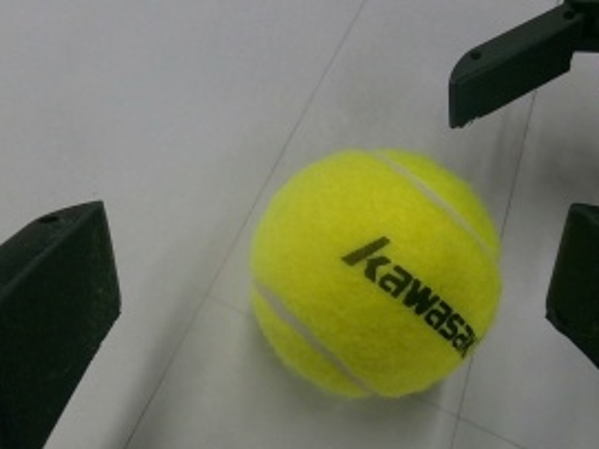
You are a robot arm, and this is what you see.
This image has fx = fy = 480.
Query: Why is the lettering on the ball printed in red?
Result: The lettering is actually black, not red.
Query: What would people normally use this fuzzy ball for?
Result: It is normally used for playing tennis.
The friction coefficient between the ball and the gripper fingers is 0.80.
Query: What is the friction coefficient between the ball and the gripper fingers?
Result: It is 0.80.
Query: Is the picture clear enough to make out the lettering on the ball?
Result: Yes, the lettering is clear enough to read, although the image is slightly soft overall.
